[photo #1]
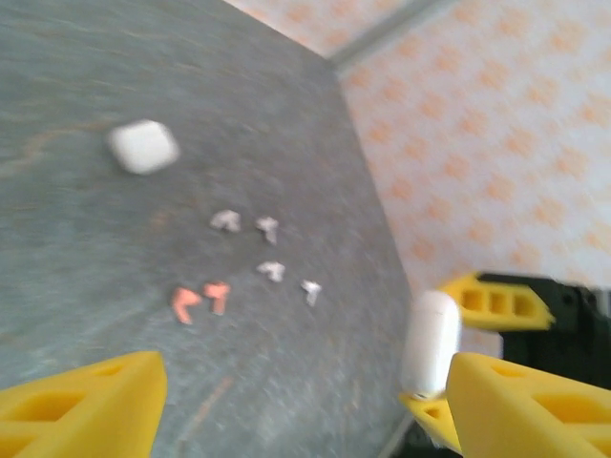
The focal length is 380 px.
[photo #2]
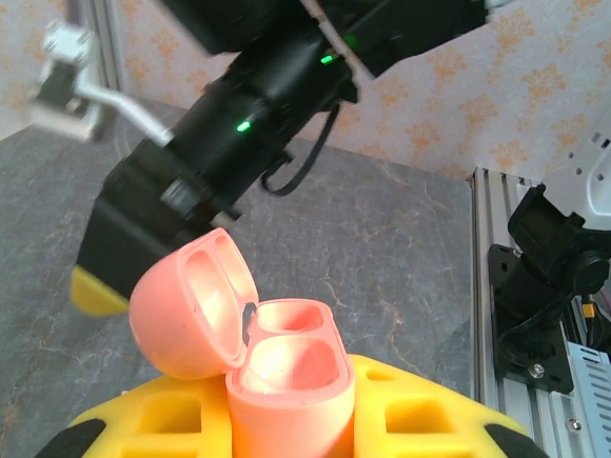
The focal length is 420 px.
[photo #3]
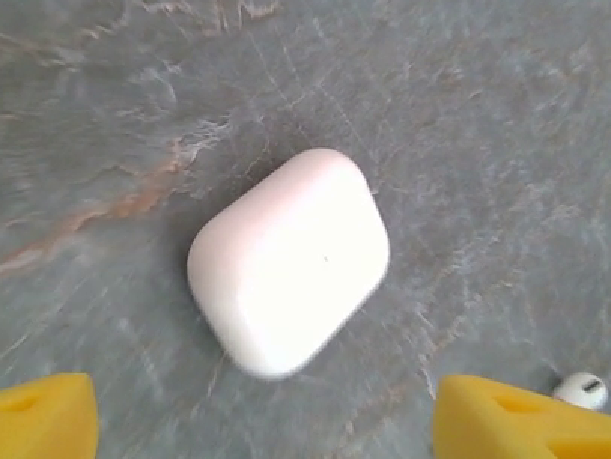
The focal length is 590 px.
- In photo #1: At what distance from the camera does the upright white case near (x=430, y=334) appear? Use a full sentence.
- The camera's distance to the upright white case near (x=430, y=334) comes out to 0.16 m.
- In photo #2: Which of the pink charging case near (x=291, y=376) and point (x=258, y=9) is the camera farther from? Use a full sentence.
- Comparing how far the pink charging case near (x=291, y=376) and point (x=258, y=9) are from the camera, the farther is point (x=258, y=9).
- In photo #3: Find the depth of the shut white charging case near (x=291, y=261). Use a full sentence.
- The z-distance from the camera to the shut white charging case near (x=291, y=261) is 0.14 m.
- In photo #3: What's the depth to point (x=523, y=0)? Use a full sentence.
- The distance between the lens and point (x=523, y=0) is 0.27 m.
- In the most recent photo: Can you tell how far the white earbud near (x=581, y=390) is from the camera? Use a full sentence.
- Measured from the camera, the white earbud near (x=581, y=390) is 0.26 m away.
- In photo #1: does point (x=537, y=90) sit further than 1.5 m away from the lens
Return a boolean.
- False
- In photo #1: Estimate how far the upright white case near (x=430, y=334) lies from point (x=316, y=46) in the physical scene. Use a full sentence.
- The estimated distance from the upright white case near (x=430, y=334) to point (x=316, y=46) is 0.80 m.
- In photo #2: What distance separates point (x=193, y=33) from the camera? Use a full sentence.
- Looking through the camera, point (x=193, y=33) is about 0.20 m away.
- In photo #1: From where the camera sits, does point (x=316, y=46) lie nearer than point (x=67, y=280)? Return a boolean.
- False
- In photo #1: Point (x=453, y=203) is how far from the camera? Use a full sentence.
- The distance from the camera to point (x=453, y=203) is 0.79 m.
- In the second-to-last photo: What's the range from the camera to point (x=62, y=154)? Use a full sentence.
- The picture puts point (x=62, y=154) at a depth of 0.60 m.
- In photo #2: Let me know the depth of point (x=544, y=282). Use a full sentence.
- Judging by eye, point (x=544, y=282) is 0.42 m from the camera.
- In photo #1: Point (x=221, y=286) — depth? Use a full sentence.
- Judging by eye, point (x=221, y=286) is 0.38 m from the camera.
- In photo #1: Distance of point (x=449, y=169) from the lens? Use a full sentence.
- Judging by eye, point (x=449, y=169) is 0.79 m from the camera.
